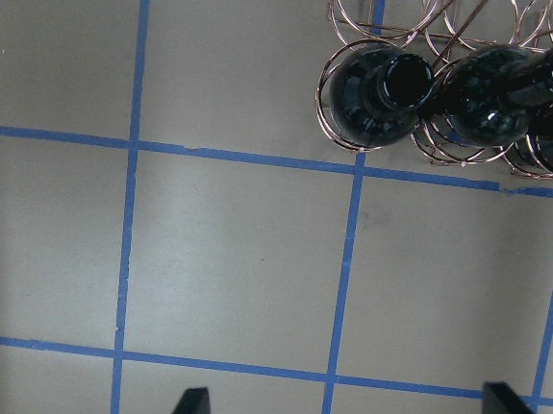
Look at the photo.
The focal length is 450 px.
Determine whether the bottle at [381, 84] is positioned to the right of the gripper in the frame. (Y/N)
Y
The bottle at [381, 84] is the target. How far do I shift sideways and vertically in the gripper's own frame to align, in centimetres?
The gripper should go 2.4 centimeters right and 12.4 centimeters up.
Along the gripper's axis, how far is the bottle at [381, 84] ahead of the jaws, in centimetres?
8.3 centimeters ahead.
